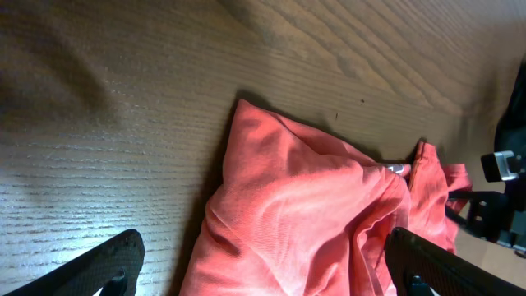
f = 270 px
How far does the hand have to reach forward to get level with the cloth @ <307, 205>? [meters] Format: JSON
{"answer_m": 0.093}

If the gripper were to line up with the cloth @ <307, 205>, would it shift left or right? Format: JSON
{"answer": "right"}

